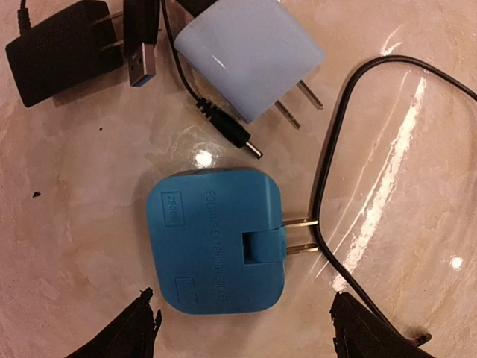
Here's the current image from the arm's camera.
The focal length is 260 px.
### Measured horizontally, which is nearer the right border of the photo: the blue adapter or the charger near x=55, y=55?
the blue adapter

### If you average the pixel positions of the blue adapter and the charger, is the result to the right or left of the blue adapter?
left

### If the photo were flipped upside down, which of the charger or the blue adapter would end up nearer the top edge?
the blue adapter

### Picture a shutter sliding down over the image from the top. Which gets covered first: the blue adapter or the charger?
the charger

